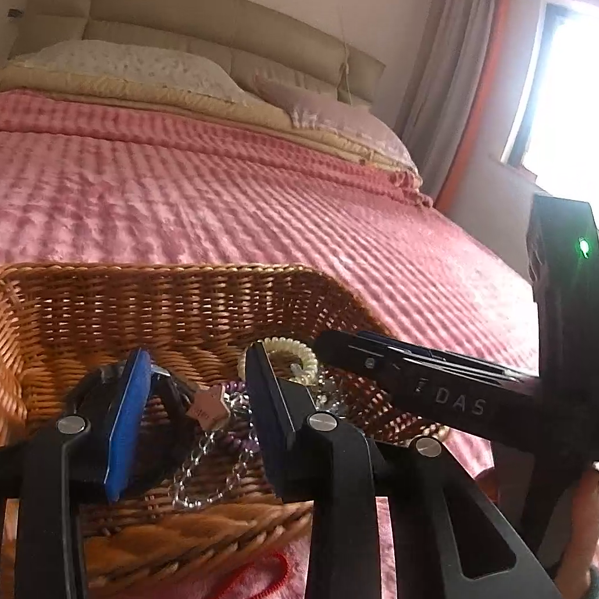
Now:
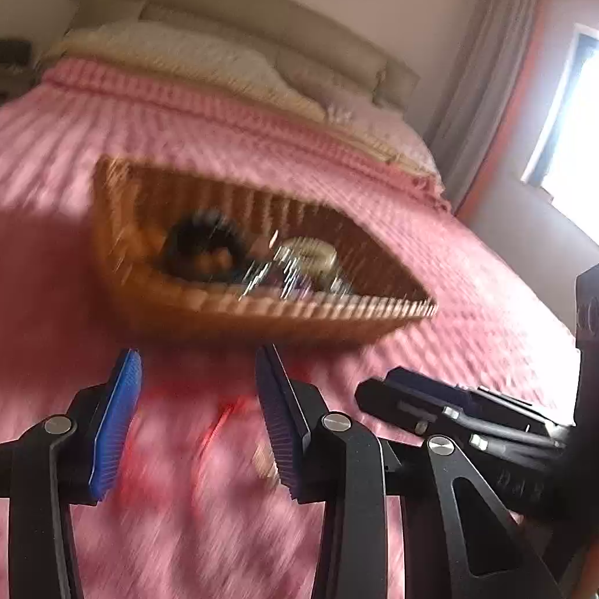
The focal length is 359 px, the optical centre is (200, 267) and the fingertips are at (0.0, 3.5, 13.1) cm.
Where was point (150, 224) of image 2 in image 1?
[60, 353]
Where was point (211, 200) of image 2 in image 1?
[142, 300]
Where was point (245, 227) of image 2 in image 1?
[191, 334]
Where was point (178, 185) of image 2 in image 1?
[92, 287]
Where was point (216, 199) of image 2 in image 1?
[149, 297]
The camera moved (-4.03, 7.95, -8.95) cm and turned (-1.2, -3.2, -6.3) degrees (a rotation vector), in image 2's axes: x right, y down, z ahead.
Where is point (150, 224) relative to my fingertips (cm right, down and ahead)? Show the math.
Match in image 1: (60, 353)
Lens distortion: large, but it has little effect on this depth
Without the rotation = (60, 353) rotated by (1.2, 3.2, 6.3) degrees = (75, 329)
Shift in y = 329 - 224 = 105 px
Pixels from centre = 329 - 267 = 62 px
Depth = (focal length · move down - pixels from centre · move ahead) / shift = (359 · 7.95 - 62 · (-8.95)) / 105 = (2854.05 - (-554.9)) / 105 = 3408.95 / 105 = 32.5 cm
Right of the camera = (x - centre x) · depth / focal length = (150 - 200) · 32.5 / 359 = -4.5 cm
Down from the camera = (y - centre y) · depth / focal length = (224 - 267) · 32.5 / 359 = -3.9 cm
Offset = (right, down, depth) - fingertips = (-4.5, -3.9, 32.5) - (0.0, 3.5, 13.1) = (-4.5, -7.4, 19.4) cm
Between the fingers? no
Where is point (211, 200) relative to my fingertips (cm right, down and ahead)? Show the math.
Match in image 1: (142, 300)
Lens distortion: small
Without the rotation = (142, 300) rotated by (1.2, 3.2, 6.3) degrees = (160, 287)
Shift in y = 287 - 200 = 87 px
Pixels from centre = 287 - 267 = 20 px
Depth = (focal length · move down - pixels from centre · move ahead) / shift = (359 · 7.95 - 20 · (-8.95)) / 87 = (2854.05 - (-179)) / 87 = 3033.05 / 87 = 34.9 cm
Right of the camera = (x - centre x) · depth / focal length = (211 - 200) · 34.9 / 359 = 1.1 cm
Down from the camera = (y - centre y) · depth / focal length = (200 - 267) · 34.9 / 359 = -6.5 cm
Offset = (right, down, depth) - fingertips = (1.1, -6.5, 34.9) - (0.0, 3.5, 13.1) = (1.1, -10.0, 21.8) cm
Between the fingers? no
